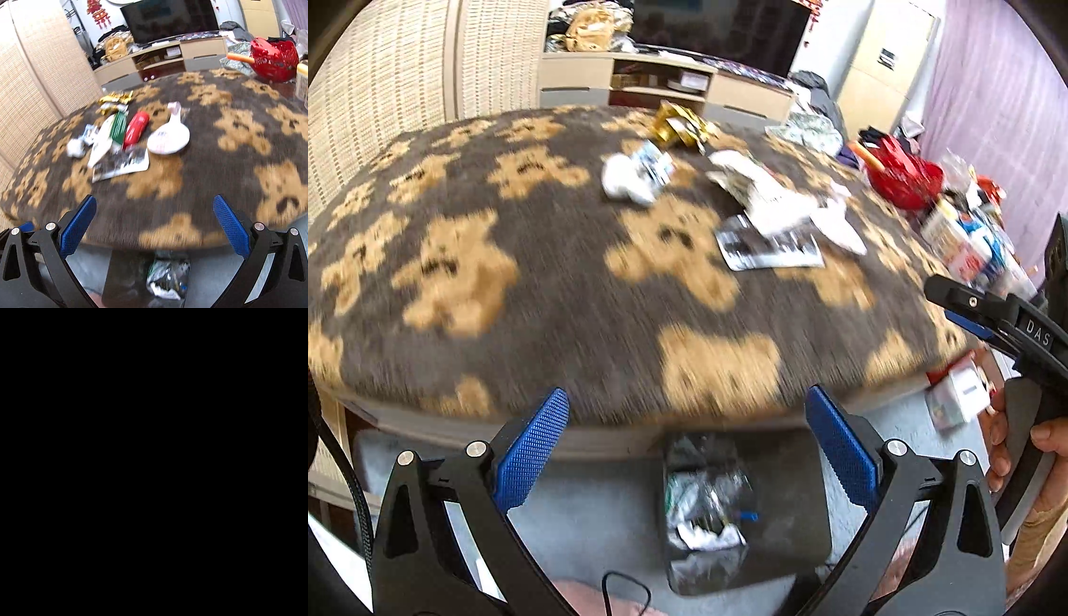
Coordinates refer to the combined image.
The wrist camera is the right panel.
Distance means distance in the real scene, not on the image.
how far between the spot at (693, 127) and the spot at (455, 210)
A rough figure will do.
Roughly 12 in in a straight line.

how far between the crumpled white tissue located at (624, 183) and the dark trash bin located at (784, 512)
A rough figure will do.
Roughly 17 in in a straight line.

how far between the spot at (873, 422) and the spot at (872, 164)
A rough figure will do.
Roughly 25 in in a straight line.

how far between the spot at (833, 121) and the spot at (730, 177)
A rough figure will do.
Roughly 71 in in a straight line.

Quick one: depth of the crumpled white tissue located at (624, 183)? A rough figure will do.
It's about 9 in away.

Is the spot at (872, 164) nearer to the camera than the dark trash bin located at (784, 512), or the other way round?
Closer: the dark trash bin located at (784, 512)

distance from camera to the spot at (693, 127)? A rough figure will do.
Close to 14 in.

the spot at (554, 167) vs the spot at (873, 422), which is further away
It's the spot at (873, 422).

